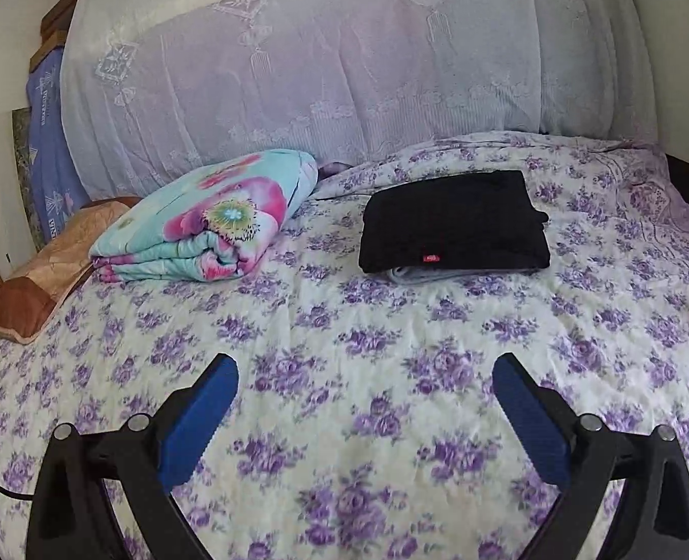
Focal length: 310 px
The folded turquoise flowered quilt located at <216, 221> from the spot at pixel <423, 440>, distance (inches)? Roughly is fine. I get 16 in.
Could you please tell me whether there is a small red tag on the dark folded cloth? Yes, there is.
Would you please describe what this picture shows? A gripper with blue pads is reaching over a white bed cover with purple flowers, on which lie a folded turquoise quilt with pink flowers, a folded black item and a brown and orange satiny item.
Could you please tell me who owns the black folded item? I'm sorry, but the photo can't show who owns it.
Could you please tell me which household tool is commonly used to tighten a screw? A screwdriver
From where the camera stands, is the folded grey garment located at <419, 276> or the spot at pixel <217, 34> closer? Going with the folded grey garment located at <419, 276>.
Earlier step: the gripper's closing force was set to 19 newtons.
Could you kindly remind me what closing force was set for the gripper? 19 newtons
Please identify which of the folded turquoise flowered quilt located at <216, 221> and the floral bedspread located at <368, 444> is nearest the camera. The floral bedspread is nearer the lens.
